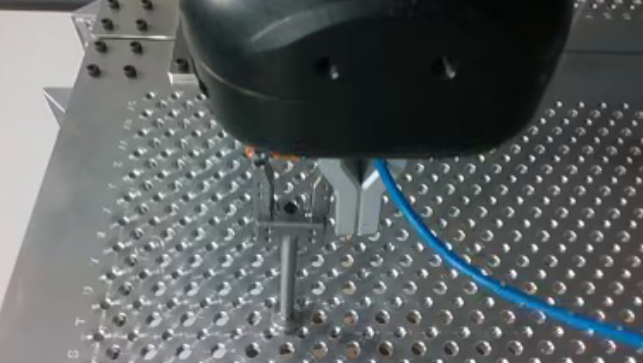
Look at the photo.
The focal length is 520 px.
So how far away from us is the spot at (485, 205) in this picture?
38.2cm.
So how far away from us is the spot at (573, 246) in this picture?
36.6cm.
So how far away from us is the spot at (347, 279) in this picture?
34.0cm.
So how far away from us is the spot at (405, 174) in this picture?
39.5cm.
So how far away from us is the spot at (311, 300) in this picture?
33.1cm.
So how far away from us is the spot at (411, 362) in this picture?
31.1cm.
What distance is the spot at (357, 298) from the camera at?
33.3cm.
